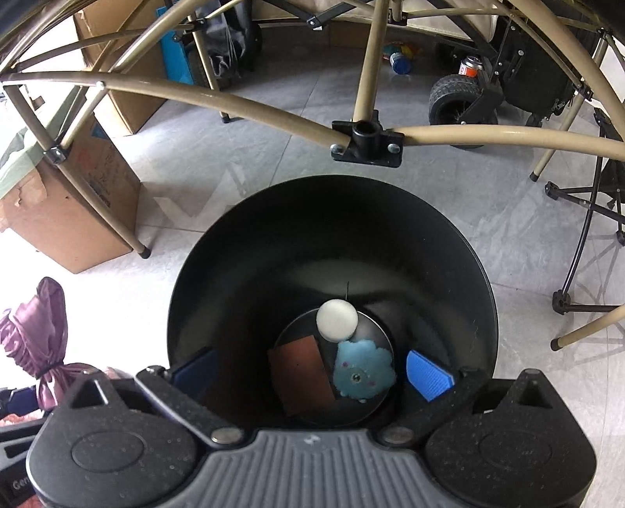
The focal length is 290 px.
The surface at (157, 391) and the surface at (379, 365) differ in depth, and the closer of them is the surface at (157, 391).
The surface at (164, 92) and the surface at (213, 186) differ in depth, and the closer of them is the surface at (164, 92).
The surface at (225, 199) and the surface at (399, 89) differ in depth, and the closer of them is the surface at (225, 199).
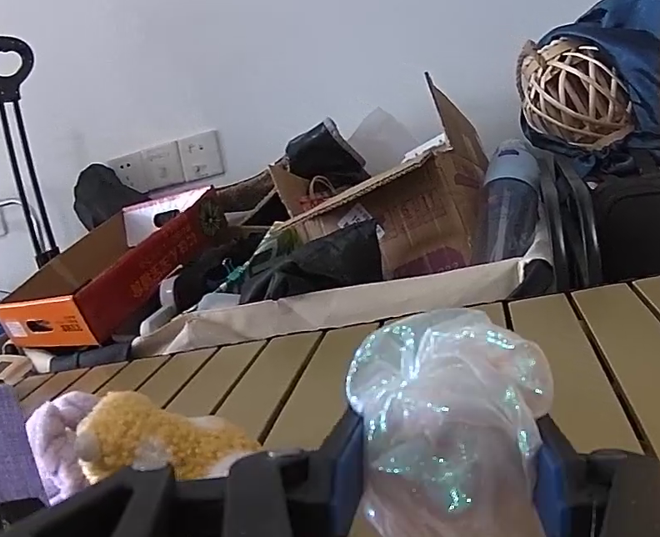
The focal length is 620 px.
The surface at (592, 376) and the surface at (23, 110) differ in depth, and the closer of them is the surface at (592, 376).
